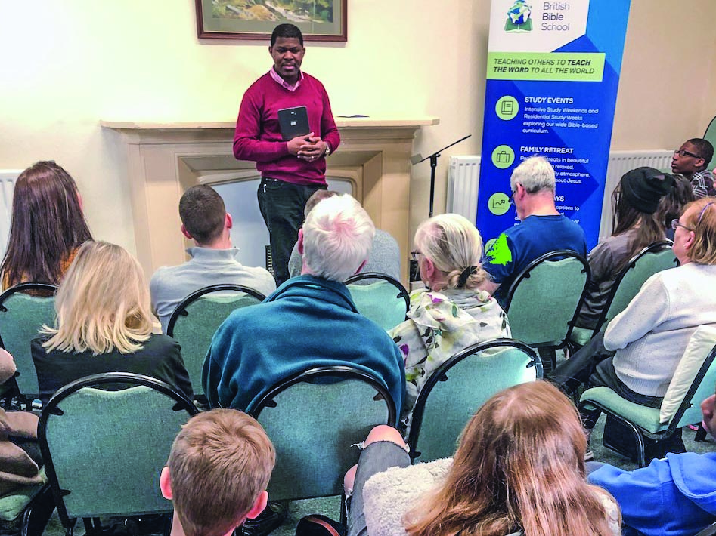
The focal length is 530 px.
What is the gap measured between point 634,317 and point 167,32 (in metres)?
3.01

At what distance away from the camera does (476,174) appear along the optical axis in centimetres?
415

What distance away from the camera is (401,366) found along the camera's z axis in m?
1.42

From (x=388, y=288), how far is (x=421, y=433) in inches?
28.3

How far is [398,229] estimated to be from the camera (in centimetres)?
390

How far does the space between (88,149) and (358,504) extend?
306cm

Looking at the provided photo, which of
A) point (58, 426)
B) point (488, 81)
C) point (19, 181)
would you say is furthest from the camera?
point (488, 81)

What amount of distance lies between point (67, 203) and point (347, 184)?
2.17 metres

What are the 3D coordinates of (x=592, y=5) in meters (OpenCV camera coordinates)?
(1.53, -1.71, 3.46)

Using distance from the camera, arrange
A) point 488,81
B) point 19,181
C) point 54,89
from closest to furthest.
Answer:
1. point 19,181
2. point 54,89
3. point 488,81

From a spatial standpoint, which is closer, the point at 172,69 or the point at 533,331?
the point at 533,331

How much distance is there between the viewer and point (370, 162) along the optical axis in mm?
3811

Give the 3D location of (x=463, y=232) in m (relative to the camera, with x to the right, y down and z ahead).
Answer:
(0.32, -0.11, 1.61)

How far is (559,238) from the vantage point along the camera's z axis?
242 cm

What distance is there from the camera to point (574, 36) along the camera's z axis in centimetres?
352

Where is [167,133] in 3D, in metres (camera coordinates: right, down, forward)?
(-1.15, -0.81, 3.19)

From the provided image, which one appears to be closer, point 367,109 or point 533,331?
point 533,331

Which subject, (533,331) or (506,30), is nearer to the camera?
(533,331)

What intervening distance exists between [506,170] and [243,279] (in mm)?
2523

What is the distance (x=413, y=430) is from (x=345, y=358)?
315 mm

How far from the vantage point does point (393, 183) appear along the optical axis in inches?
149

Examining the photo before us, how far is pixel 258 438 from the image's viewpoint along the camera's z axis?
1.02m

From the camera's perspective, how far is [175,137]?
10.6ft
